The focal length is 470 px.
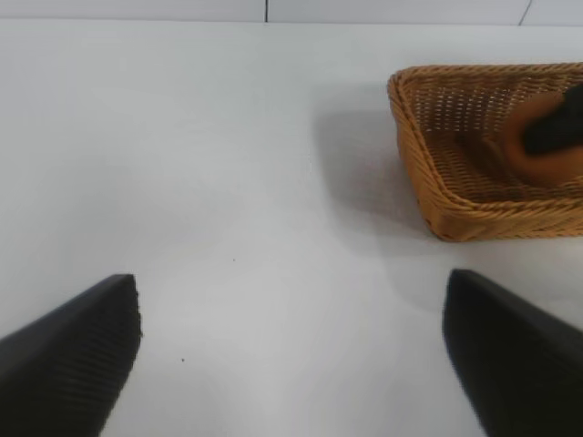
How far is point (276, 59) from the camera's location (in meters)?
0.621

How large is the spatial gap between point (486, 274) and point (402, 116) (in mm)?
166

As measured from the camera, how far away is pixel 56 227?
42.8 centimetres

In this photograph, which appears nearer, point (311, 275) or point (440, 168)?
point (311, 275)

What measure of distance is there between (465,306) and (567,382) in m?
0.038

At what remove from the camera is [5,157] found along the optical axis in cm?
47.8

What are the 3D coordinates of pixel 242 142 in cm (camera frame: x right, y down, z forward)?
(-6.0, -7.0, 51.8)

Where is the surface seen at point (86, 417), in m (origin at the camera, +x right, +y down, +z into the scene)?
(-0.042, 0.043, 0.096)

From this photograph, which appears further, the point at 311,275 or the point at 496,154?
the point at 496,154

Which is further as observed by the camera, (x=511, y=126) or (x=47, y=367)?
(x=511, y=126)

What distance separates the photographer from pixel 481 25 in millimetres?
719

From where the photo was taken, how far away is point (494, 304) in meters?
0.099

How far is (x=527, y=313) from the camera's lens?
0.095m

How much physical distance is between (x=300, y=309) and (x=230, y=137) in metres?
0.219

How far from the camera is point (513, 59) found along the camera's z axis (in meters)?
0.667

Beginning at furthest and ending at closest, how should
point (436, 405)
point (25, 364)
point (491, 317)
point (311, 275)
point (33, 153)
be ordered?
point (33, 153) → point (311, 275) → point (436, 405) → point (491, 317) → point (25, 364)

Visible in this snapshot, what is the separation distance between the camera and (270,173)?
49.1 cm

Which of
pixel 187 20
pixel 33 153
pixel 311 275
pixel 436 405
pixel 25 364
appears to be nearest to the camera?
pixel 25 364

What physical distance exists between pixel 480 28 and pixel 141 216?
1.878 feet

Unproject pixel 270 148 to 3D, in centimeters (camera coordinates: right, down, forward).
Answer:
(-3.0, -6.2, 51.5)

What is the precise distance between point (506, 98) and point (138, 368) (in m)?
0.451

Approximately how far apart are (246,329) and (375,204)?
0.604 feet

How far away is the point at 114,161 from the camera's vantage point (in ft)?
1.589
